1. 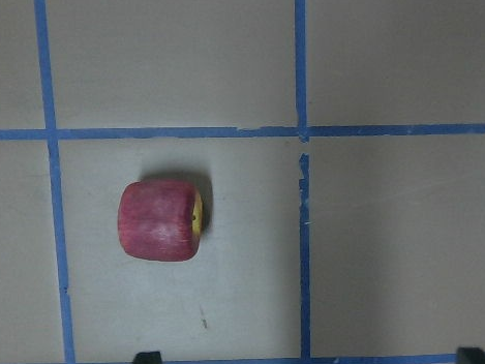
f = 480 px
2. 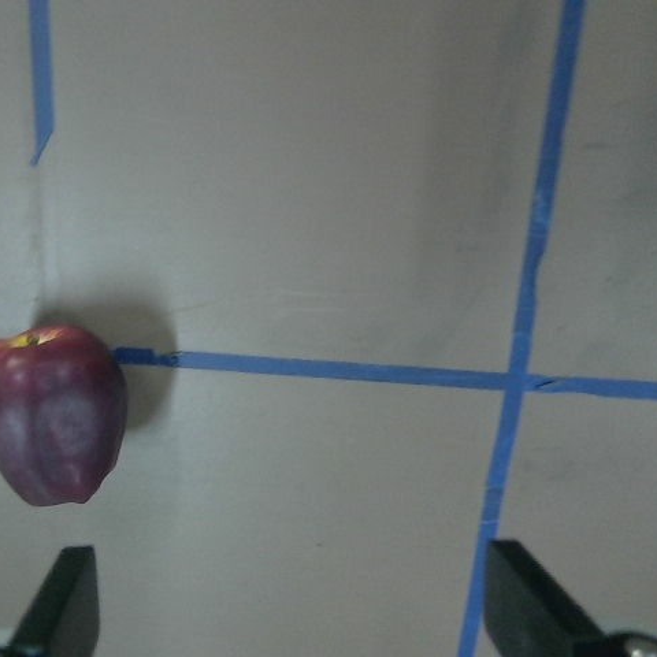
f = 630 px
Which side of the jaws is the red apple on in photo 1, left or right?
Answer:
left
